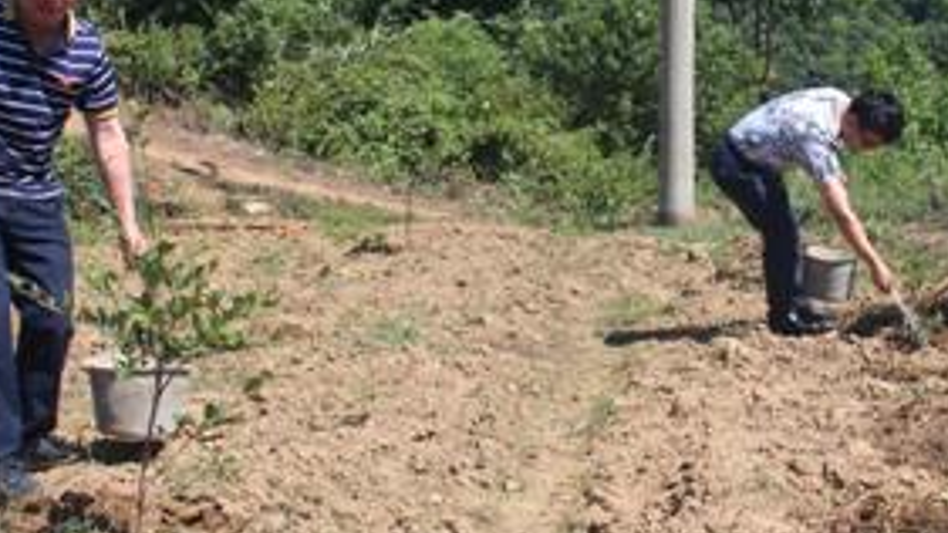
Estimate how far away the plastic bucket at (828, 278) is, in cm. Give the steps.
Endpoints: (829, 246), (829, 305)
Real span ≈ 23.9 cm
Span in pixels = 305 - 246 = 59 px
Focal length ≈ 1750 px
Depth = focal length · real span / span in pixels = 1750 · 23.9 / 59 = 708.9 cm
